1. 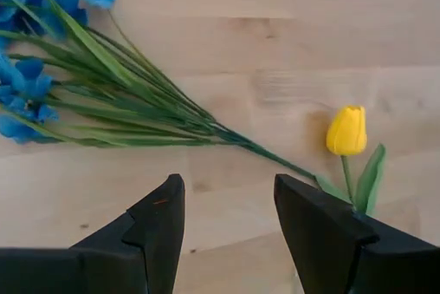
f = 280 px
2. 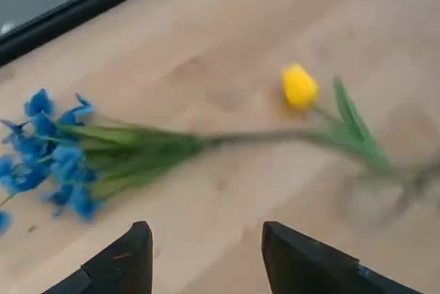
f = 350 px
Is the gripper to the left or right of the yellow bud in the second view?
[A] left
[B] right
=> A
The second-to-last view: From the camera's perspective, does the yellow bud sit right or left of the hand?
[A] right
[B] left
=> A
